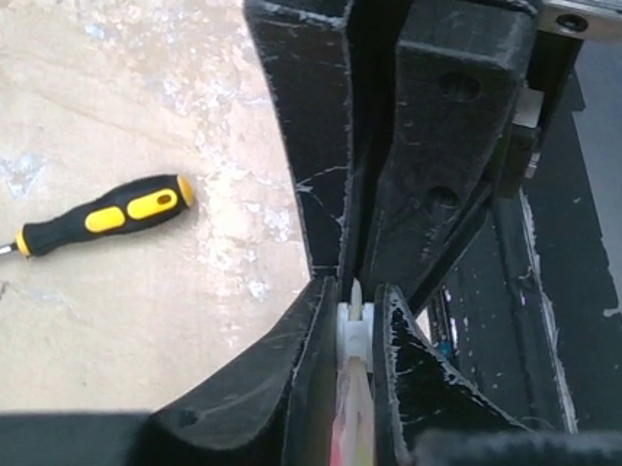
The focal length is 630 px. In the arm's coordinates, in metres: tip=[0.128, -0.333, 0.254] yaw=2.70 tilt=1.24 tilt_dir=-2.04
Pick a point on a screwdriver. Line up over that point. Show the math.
Screwdriver: at (147, 201)
Where the gripper would land: (345, 391)
Offset right in the image ≈ -0.121 m
Offset up in the image ≈ 0.104 m
Image right, in the arm's axes = (cos(yaw), sin(yaw)) = (cos(2.70), sin(2.70)) = (-0.904, 0.427)
Image up, in the arm's axes = (-sin(yaw), cos(yaw)) = (-0.427, -0.904)
Move = offset right × image right + offset up × image up = -0.121 × (-0.904, 0.427) + 0.104 × (-0.427, -0.904) = (0.065, -0.146) m
New position = tip + move = (0.128, -0.333) + (0.065, -0.146) = (0.193, -0.479) m
Distance to move = √(0.065² + (-0.146)²) = 0.160 m
Lined up before the move (within 0.02 m)? 0.160 ≥ 0.02, so no
